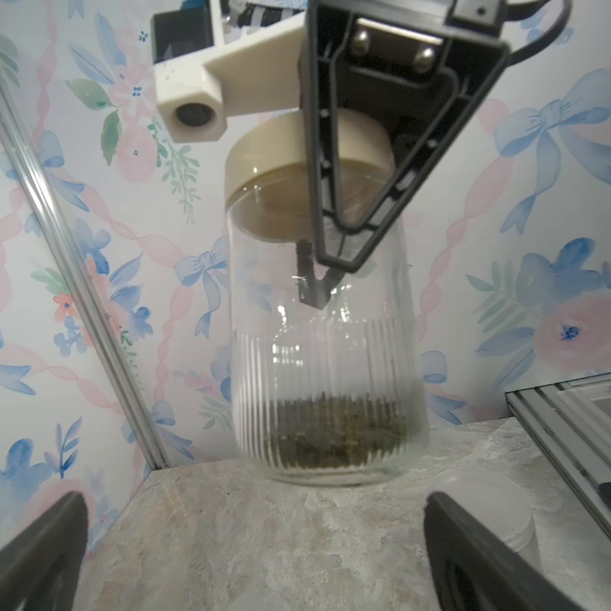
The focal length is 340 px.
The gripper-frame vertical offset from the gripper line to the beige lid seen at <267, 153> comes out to 79 mm up.
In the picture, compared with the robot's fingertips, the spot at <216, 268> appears higher.
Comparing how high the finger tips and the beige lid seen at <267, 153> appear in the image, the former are lower.
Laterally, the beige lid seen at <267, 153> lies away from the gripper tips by 2 mm to the right.
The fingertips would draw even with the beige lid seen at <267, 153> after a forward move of 90 mm.
